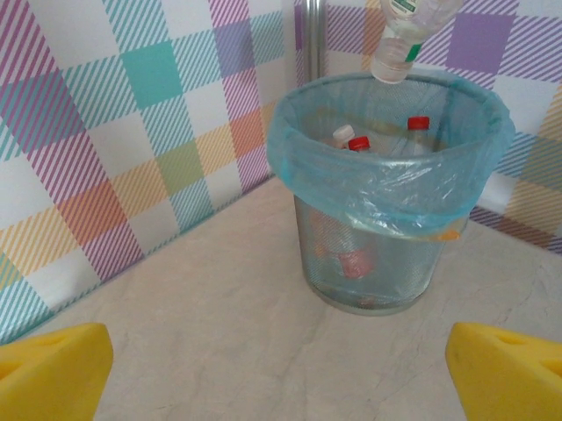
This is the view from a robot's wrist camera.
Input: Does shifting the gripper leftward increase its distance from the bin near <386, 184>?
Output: Yep
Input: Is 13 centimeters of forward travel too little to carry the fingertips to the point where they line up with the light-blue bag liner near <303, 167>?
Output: Yep
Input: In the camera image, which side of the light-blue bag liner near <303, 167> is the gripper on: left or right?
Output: Left
